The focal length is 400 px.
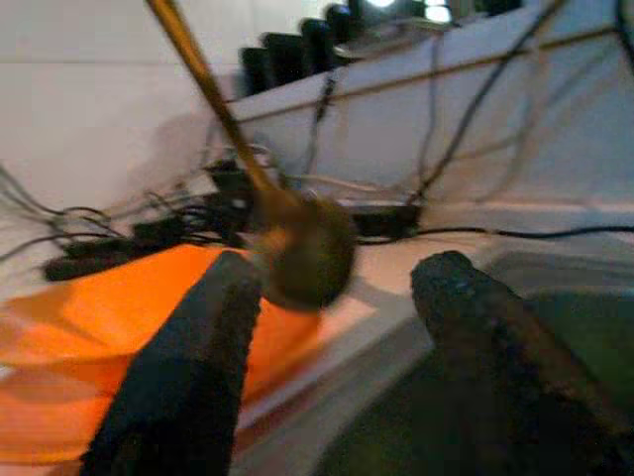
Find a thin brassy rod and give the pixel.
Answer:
(296,248)

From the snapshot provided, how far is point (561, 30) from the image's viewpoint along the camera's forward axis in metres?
0.35

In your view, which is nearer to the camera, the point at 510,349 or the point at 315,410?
the point at 510,349

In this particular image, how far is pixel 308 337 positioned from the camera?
0.27 meters

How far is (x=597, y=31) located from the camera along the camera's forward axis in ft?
1.10

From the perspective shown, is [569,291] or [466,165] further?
[466,165]

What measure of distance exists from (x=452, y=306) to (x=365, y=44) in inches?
17.77

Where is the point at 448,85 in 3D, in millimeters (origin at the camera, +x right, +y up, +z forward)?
(150, 172, 452)

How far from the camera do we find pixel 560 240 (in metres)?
0.40

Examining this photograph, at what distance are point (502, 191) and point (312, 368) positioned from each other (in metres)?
0.32

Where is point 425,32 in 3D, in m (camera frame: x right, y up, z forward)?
(0.120, 0.226, 0.436)

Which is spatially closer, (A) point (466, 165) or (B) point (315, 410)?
(B) point (315, 410)

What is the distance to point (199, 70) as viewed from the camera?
107mm

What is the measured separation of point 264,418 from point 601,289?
27.5 cm

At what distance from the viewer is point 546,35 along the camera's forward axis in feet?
1.19

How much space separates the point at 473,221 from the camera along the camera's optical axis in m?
0.47

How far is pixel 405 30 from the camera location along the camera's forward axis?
0.43m

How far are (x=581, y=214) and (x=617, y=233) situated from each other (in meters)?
0.04
